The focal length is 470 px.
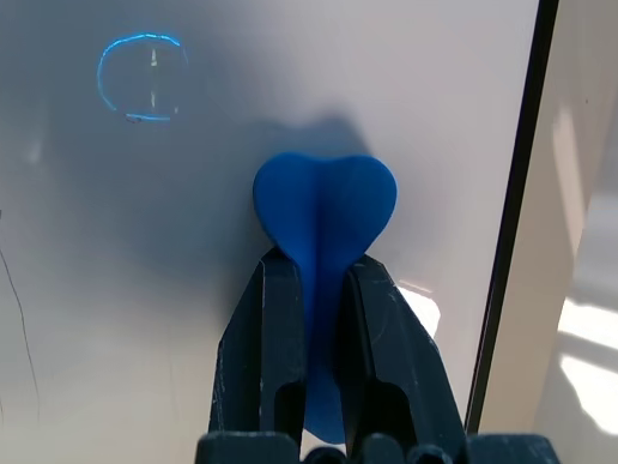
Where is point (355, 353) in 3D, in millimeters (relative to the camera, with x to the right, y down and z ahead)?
(9, 24, 93)

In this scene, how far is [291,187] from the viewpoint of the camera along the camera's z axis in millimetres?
111

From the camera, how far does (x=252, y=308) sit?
0.094 m

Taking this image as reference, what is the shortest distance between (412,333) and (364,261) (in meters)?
0.025

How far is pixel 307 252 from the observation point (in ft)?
0.361

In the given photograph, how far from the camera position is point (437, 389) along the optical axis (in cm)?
8.1

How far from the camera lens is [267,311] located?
91mm

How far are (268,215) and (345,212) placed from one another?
0.70 inches

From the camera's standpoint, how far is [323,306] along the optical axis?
111mm

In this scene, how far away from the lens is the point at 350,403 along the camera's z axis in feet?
0.312

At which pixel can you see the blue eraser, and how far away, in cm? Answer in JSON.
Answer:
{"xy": [323, 211], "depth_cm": 11.2}

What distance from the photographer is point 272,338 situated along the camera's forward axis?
0.084 metres

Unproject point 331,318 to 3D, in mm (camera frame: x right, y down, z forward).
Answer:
(5, 20, 111)
